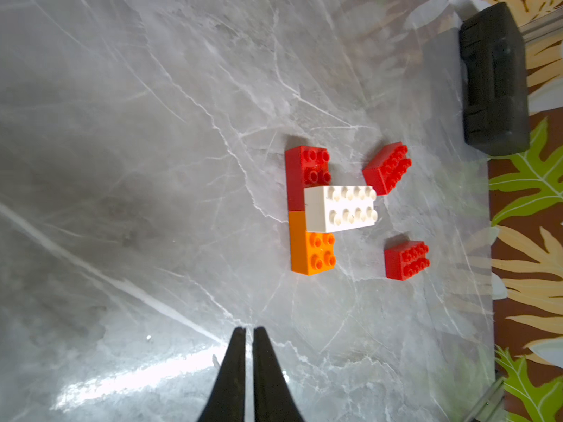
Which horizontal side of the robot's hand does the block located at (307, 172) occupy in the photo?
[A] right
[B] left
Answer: [A]
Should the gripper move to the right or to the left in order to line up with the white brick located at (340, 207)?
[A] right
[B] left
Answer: [A]
